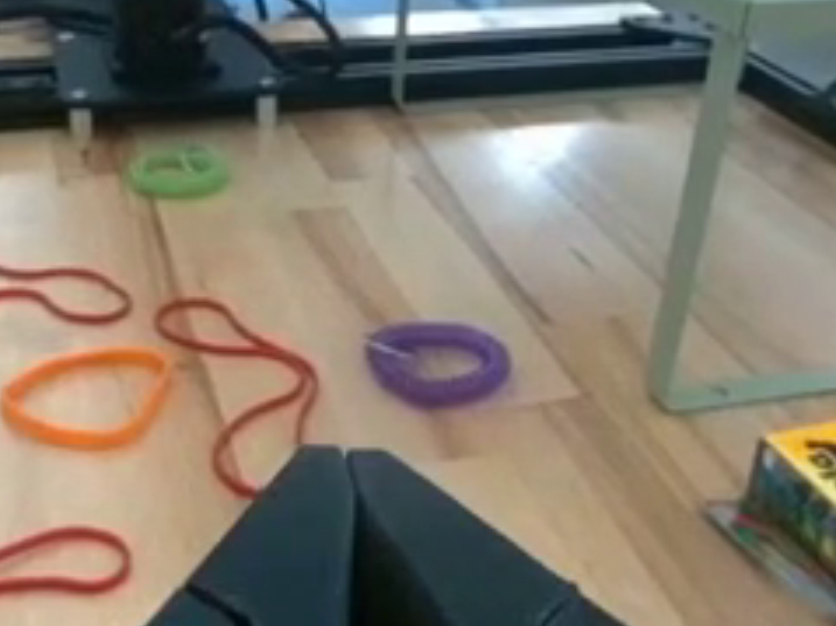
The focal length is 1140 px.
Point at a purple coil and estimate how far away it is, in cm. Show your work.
Location: (390, 347)
Endpoints: (369, 365), (508, 365)
Size in the image = 508 − 369 = 139 px
Actual size ≈ 5.4 cm
Depth = focal length × actual size ÷ size in the image = 1140 × 5.4 ÷ 139 = 44.3 cm
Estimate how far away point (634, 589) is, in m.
0.34
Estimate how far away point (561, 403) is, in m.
0.42
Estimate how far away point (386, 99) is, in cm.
68.9
